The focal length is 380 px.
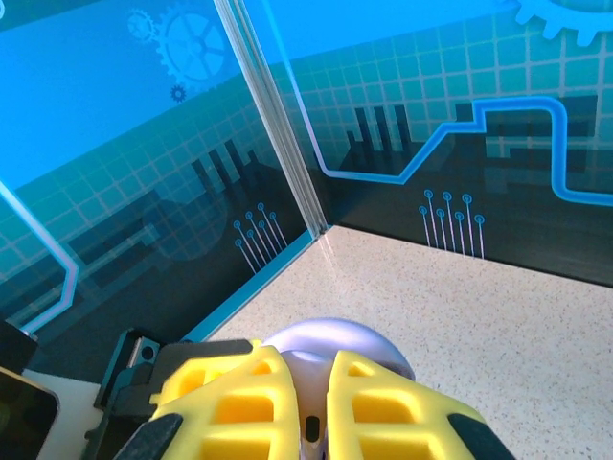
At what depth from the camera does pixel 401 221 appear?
2.584ft

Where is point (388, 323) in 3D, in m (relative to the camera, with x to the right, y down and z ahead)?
(0.138, 0.153, 0.641)

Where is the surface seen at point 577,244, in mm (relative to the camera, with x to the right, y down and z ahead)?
(401, 16, 553)

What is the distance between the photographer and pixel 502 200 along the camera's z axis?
1.961ft

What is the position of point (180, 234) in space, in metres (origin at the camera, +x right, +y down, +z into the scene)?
(-0.260, 0.001, 0.764)

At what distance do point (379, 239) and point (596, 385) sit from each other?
46.9 centimetres

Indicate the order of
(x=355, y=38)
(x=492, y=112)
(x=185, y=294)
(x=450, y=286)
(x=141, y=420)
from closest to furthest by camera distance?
(x=141, y=420) < (x=492, y=112) < (x=355, y=38) < (x=450, y=286) < (x=185, y=294)

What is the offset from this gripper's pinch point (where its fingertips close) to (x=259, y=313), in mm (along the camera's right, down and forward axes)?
(-102, 130, 681)

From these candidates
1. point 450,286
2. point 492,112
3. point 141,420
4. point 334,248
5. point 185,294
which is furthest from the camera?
point 334,248

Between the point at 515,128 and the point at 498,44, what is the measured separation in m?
0.12

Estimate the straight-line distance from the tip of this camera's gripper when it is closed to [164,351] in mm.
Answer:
72

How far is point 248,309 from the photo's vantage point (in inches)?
31.42

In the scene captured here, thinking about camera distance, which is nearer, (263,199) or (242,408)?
(242,408)

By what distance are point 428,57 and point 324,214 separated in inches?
19.47

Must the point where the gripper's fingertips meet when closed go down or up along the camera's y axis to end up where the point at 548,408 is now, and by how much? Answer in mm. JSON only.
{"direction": "down", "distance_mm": 178}

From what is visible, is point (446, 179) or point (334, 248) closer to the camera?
point (446, 179)

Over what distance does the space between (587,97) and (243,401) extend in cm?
54.4

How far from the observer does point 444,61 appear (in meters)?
0.53

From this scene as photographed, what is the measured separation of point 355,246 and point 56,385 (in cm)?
74.6

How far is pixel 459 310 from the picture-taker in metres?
0.61

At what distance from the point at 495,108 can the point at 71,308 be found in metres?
0.76

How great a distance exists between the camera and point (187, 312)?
80.8 cm

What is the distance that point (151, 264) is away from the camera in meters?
0.73

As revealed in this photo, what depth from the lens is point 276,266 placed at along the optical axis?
0.91m

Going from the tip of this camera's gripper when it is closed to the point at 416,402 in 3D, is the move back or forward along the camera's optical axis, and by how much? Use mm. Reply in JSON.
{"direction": "back", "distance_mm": 26}

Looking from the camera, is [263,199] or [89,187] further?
[263,199]

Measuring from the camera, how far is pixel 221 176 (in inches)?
31.59
